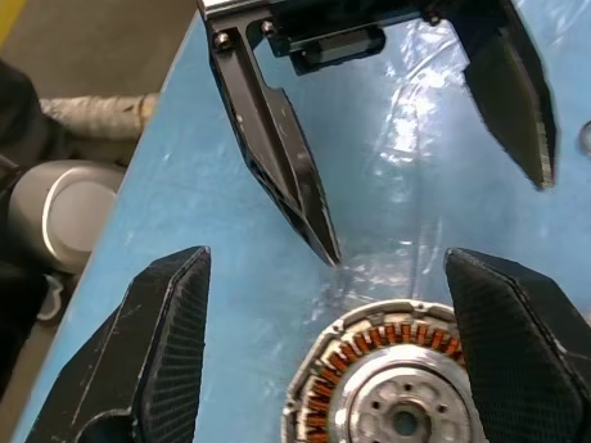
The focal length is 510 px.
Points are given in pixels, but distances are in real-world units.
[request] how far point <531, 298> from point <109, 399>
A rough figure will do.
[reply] 6 centimetres
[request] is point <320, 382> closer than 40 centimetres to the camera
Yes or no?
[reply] yes
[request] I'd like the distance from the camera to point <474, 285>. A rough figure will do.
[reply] 9 centimetres
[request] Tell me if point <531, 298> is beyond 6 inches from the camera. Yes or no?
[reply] no
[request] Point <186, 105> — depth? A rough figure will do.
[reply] 29 centimetres
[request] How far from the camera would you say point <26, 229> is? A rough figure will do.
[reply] 36 centimetres
